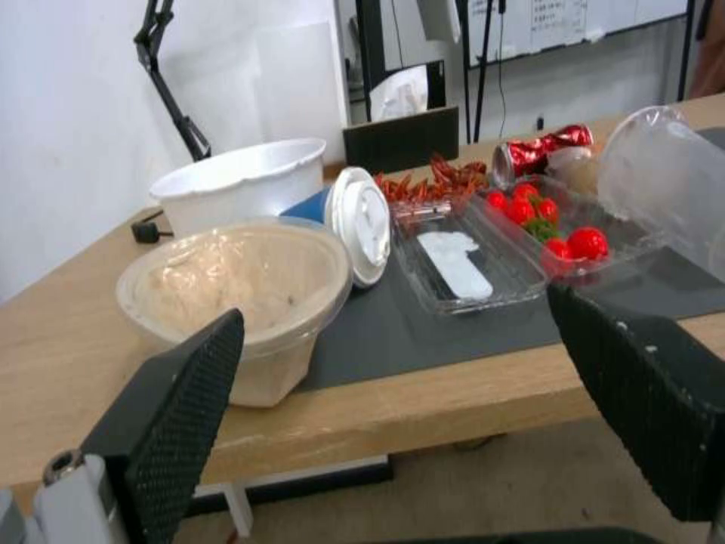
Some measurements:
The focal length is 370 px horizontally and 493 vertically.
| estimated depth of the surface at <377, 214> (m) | 0.345 |
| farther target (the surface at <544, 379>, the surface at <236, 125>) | surface at <236, 125> |
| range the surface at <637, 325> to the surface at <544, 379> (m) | 0.152 |
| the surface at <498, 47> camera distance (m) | 2.363 |
